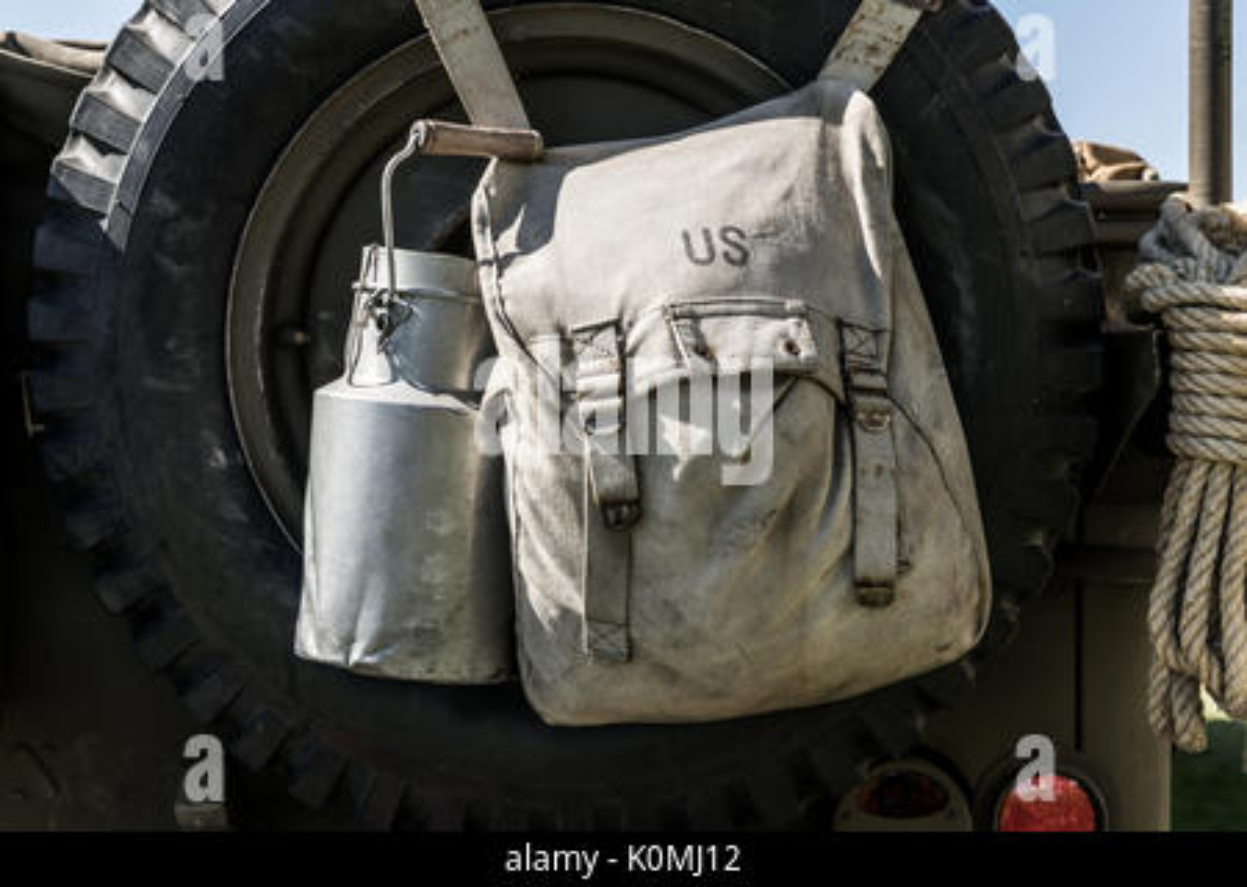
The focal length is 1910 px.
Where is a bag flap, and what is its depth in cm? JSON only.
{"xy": [696, 225], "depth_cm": 117.8}
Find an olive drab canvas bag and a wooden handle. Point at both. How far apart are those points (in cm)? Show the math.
Olive drab canvas bag: pixel (724, 419), depth ≈ 114.5 cm
Wooden handle: pixel (478, 142), depth ≈ 121.5 cm
Gap in the image plane ≈ 23.4 cm
Depth gap = 121.5 - 114.5 = 7.0 cm
Straight-line distance = sqrt(gap in the image plane^2 + depth gap^2) = sqrt(23.4^2 + 7.0^2) = 24.4 cm
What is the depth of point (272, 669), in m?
1.308
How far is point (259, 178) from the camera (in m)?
1.306
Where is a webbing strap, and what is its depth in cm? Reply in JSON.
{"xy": [605, 492], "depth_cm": 115.5}
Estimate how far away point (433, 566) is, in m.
1.218
